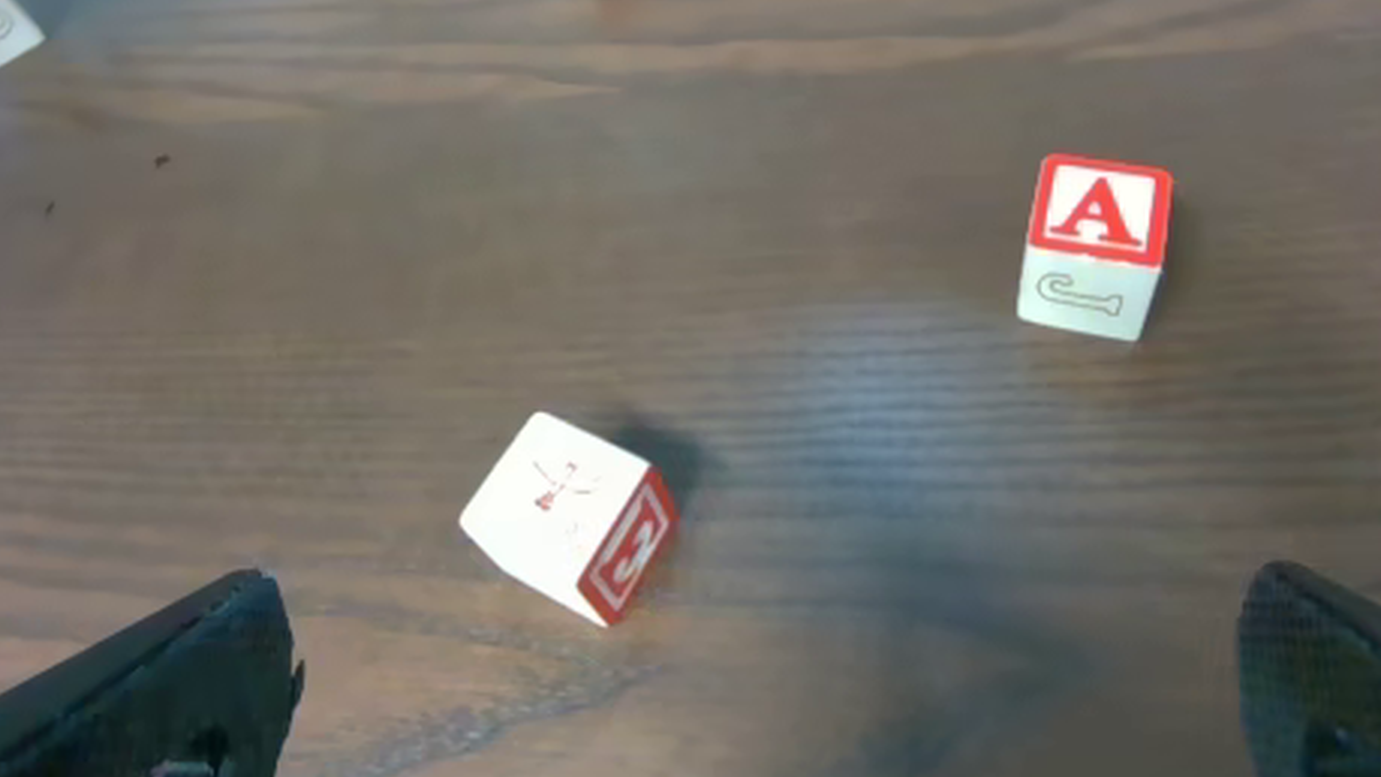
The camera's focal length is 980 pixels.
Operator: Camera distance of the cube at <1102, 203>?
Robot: Around 22.5 cm.
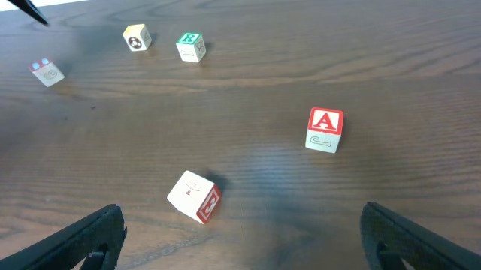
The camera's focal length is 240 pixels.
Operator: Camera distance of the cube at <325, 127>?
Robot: Around 22.2 cm.
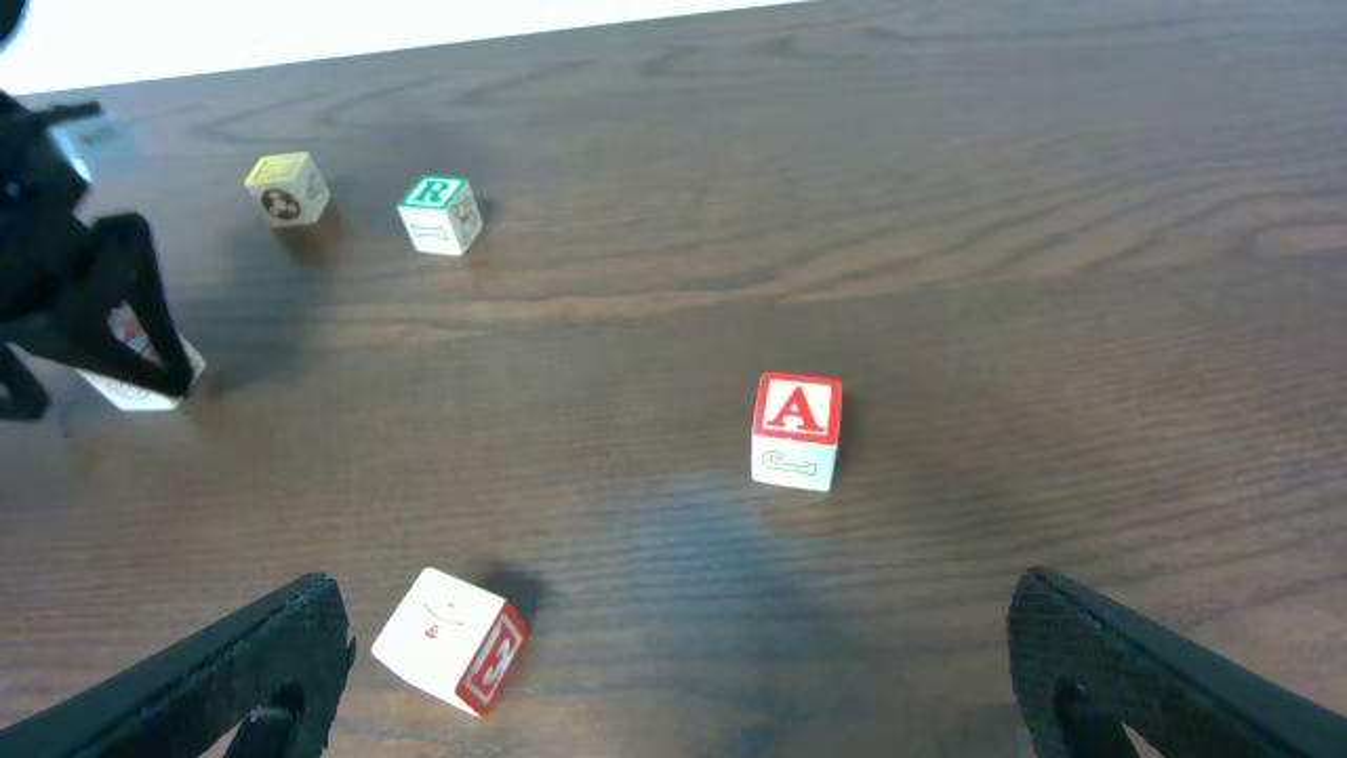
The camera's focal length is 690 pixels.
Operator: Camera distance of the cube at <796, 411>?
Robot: Around 24.3 cm.
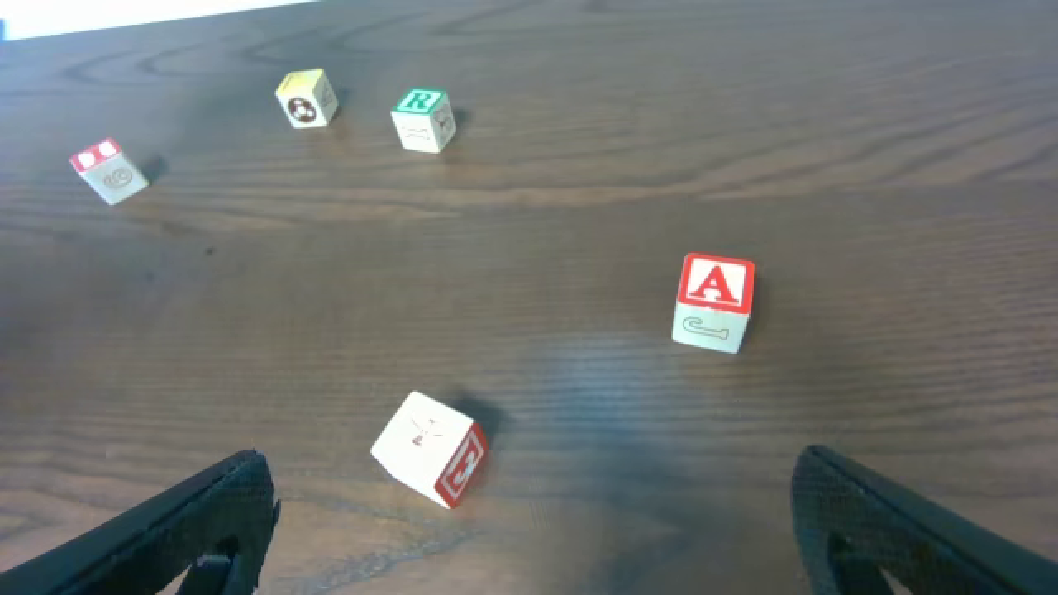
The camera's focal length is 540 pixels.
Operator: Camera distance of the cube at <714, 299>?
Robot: Around 22.5 cm.
